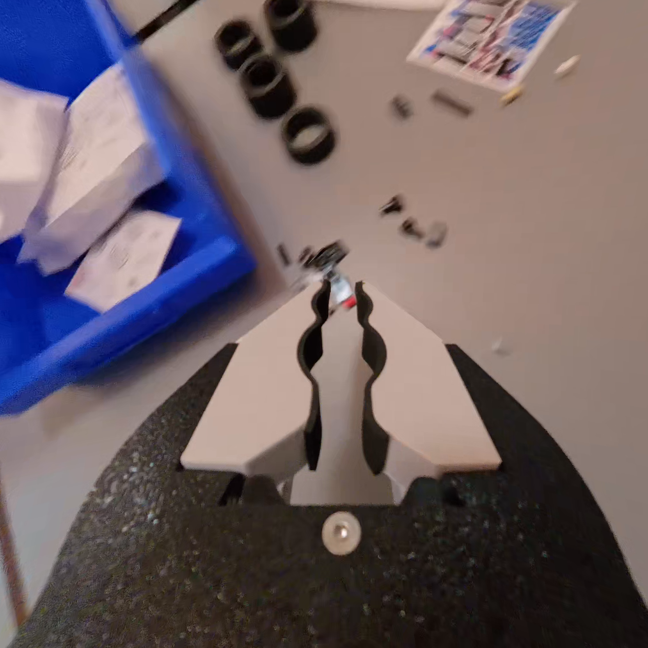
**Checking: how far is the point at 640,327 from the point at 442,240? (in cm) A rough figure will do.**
12

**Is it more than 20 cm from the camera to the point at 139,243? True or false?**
True

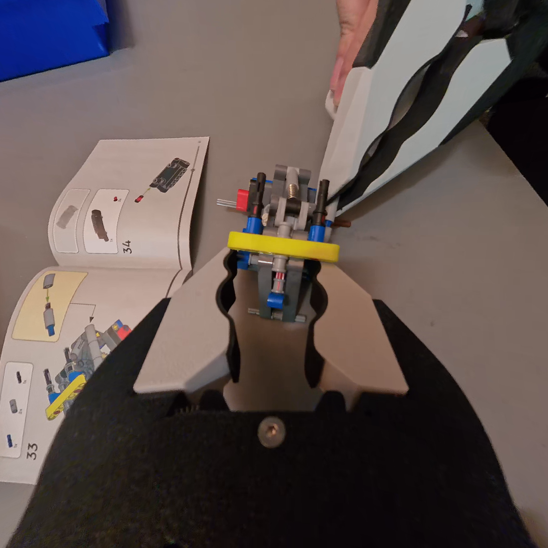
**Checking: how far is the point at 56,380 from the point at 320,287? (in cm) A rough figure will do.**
17

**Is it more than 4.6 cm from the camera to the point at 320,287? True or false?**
True

